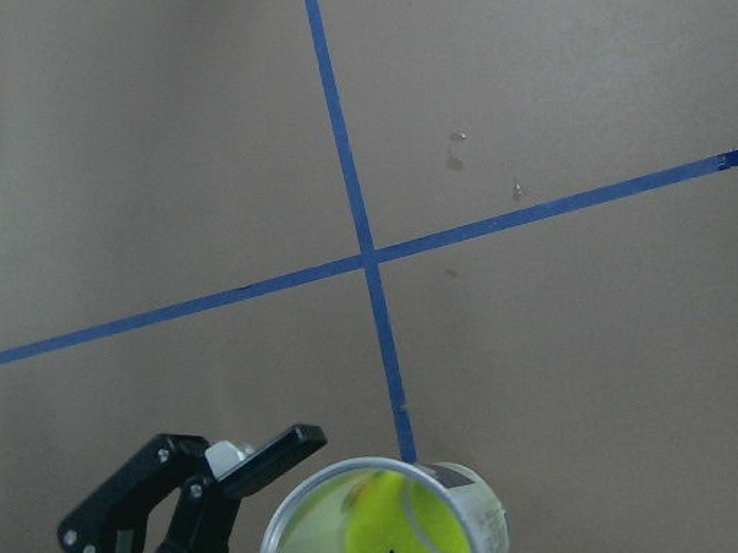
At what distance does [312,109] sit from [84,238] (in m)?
0.21

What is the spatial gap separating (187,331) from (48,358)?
0.397 ft

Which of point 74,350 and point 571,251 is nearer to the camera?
point 571,251

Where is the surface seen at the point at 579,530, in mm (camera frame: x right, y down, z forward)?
(123, 148, 401)

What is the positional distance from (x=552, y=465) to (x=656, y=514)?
0.199 ft

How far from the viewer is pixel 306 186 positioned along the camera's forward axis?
0.49 m

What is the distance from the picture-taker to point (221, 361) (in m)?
0.48

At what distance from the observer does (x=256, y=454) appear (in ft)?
0.92

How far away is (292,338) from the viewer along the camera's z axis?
0.47 meters

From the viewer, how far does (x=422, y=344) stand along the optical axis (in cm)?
44.6

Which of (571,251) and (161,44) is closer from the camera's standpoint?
(571,251)

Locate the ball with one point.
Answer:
(413, 547)

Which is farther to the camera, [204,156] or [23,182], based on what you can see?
[23,182]

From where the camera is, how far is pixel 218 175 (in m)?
0.51

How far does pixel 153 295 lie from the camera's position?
0.50 m

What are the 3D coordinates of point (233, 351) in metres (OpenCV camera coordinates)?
(-0.098, 0.054, 0.476)

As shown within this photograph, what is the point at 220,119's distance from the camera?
522mm

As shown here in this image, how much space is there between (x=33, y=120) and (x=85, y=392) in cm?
24.9
